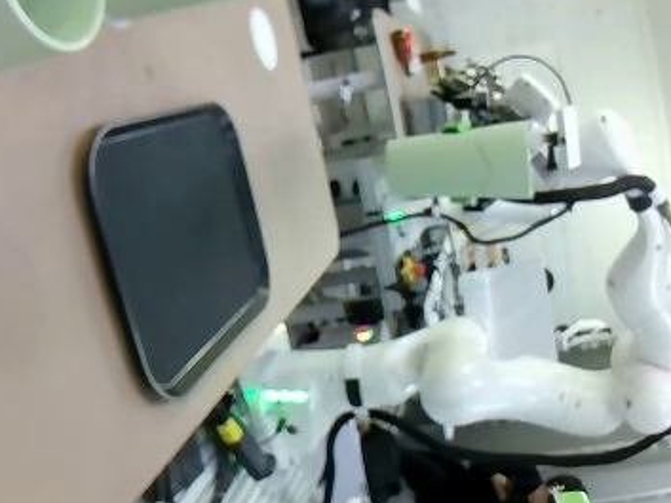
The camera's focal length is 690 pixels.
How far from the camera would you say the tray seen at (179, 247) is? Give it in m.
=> About 0.701 m.
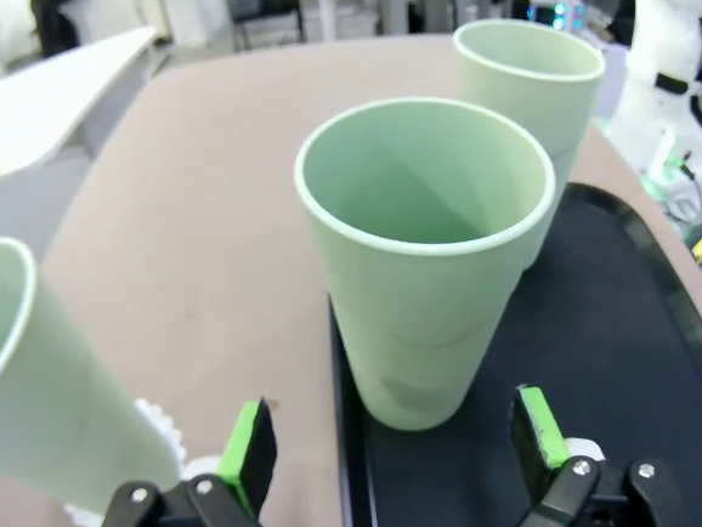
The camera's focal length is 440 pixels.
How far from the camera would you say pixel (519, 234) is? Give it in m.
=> About 0.117 m.
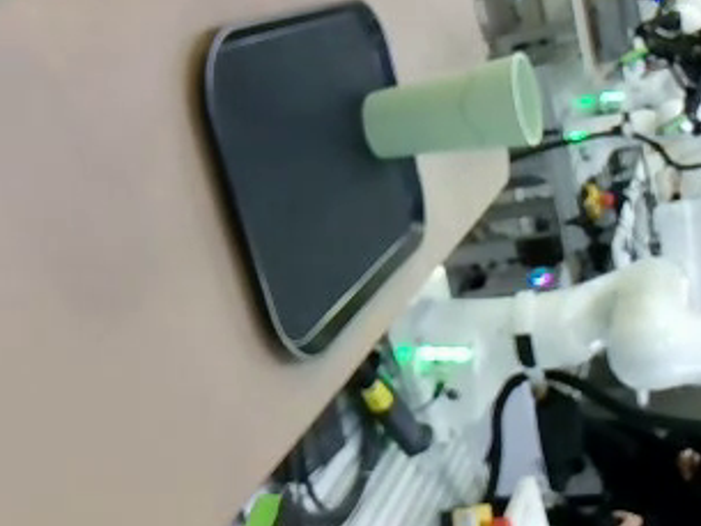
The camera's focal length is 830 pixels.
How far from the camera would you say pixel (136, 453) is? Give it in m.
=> About 0.480 m.
